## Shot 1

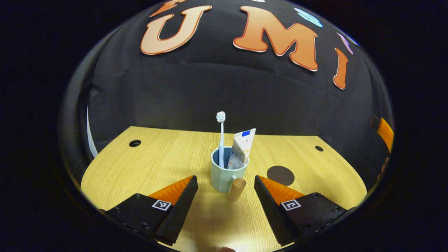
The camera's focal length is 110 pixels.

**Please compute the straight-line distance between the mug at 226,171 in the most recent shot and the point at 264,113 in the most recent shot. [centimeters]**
37.0

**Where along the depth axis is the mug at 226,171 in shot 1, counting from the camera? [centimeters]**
18.4

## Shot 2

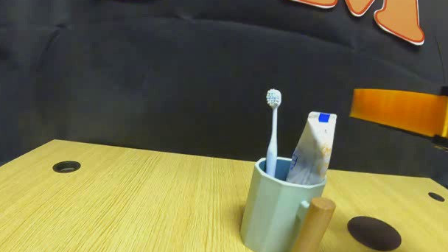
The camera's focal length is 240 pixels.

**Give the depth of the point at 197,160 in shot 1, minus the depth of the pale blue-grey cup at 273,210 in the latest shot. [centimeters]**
12.8

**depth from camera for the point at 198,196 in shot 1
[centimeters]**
21.7

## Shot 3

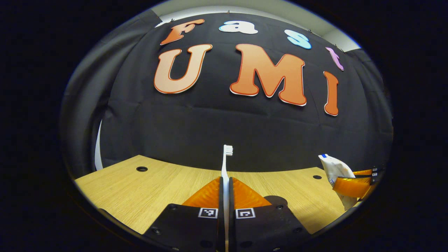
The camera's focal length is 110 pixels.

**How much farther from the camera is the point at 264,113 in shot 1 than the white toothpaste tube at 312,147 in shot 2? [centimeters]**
26.0

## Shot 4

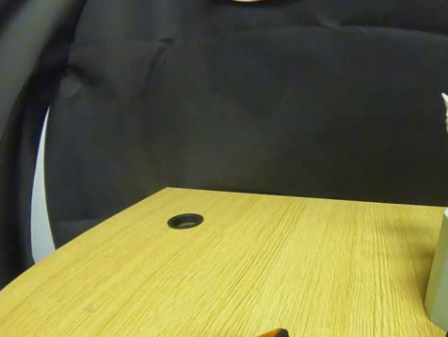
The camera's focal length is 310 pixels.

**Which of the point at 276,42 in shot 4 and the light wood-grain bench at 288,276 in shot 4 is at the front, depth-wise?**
light wood-grain bench at 288,276 in shot 4

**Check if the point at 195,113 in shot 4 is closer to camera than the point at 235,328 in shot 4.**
No

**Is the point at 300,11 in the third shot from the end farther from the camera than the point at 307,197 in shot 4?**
No

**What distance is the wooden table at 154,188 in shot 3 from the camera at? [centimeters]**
28.4

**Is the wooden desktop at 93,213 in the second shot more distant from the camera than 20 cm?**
Yes

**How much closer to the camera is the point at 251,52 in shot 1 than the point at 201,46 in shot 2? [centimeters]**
14.5

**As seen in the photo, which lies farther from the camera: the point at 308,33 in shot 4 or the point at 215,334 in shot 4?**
point at 308,33 in shot 4

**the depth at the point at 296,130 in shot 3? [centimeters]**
48.5

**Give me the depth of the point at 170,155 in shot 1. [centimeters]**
34.1

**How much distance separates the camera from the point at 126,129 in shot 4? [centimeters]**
62.9

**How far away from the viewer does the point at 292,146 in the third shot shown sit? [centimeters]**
50.2

